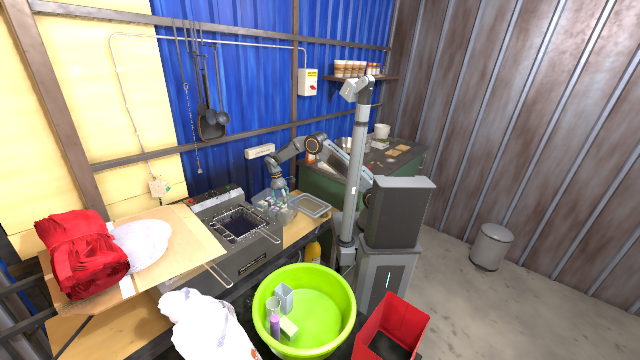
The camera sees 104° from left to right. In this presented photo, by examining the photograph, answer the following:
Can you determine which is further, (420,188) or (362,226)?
(362,226)

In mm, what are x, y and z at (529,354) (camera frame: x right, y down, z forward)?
(1365, 1137, 1643)

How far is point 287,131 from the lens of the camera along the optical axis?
184.0 cm

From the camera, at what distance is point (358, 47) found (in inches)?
81.15

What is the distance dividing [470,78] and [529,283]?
6.039 feet

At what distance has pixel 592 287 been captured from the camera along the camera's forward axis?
206.2cm

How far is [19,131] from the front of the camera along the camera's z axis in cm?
83.9

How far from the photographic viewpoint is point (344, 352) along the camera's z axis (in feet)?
2.76

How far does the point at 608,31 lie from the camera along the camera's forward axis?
161.7 cm

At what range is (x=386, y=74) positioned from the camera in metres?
2.52

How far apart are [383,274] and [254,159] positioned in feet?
3.57

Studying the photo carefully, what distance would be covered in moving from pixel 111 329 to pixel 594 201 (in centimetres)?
303.4

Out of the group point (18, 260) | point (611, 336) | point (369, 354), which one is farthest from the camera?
point (611, 336)

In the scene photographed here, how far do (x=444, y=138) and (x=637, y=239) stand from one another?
1.50 metres

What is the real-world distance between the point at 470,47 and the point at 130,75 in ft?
7.76

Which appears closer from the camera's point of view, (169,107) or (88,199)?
(88,199)

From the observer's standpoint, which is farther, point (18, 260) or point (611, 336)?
point (611, 336)

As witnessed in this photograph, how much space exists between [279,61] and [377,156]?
3.586 feet

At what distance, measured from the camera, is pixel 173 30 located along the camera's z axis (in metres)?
1.10

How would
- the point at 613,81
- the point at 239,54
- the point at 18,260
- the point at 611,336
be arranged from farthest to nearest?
1. the point at 611,336
2. the point at 613,81
3. the point at 239,54
4. the point at 18,260

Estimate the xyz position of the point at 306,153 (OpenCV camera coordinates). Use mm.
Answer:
(-102, -201, 1912)

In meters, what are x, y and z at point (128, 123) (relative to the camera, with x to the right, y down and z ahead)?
(-0.807, -0.238, 1.063)

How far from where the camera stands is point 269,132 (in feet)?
5.61
